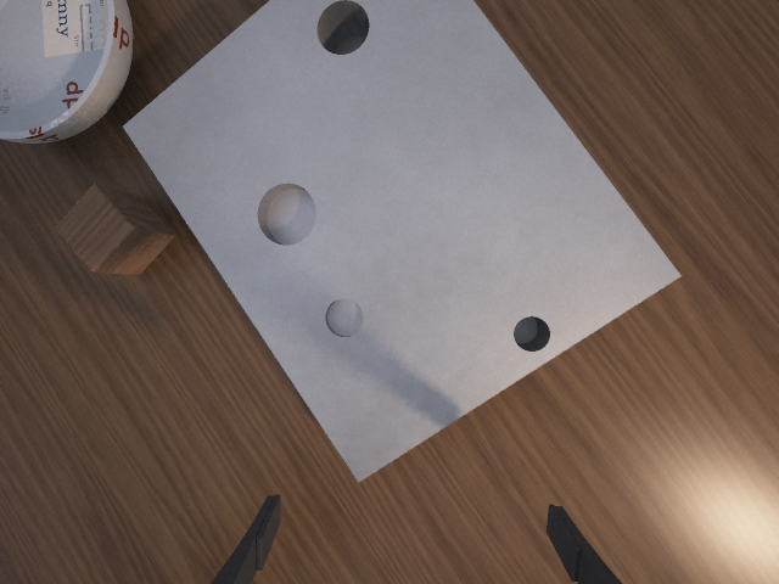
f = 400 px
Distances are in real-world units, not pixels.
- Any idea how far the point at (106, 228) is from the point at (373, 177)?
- 0.13 m
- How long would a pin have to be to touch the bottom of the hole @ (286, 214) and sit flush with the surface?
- 0.01 m
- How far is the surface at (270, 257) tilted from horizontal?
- 0°
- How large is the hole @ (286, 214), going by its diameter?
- 0.03 m
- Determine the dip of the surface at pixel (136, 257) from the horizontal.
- 90°
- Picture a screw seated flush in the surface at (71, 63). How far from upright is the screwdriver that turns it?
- 0°
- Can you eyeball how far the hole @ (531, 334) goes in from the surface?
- 0.02 m
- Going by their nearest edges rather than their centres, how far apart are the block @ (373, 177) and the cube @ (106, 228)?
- 0.02 m
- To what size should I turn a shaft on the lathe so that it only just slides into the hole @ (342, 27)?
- 0.02 m
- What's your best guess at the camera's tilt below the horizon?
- 82°
